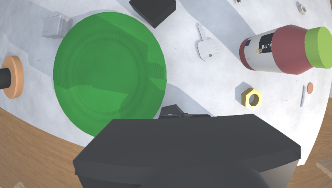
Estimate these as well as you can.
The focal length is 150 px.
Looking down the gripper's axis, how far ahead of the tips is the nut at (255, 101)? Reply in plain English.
Along the tool axis, the nut at (255, 101) sits beyond the tool tip by 1 inch.
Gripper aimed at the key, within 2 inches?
No
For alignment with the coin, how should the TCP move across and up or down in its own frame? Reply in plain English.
The sideways and vertical offset from the gripper's axis to the coin is 9 inches to the right and 1 inch up.
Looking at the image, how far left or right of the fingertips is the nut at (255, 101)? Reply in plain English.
The horizontal offset in the image from the tool tip to the nut at (255, 101) is 4 inches to the right.
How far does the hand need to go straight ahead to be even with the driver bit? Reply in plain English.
The approach-axis offset between the TCP and the driver bit is 1 inch.
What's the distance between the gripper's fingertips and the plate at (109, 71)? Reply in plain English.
The gap between the jaw tips and the plate is about 4 inches.
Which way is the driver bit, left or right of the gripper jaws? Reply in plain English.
The driver bit lies to the gripper's right.
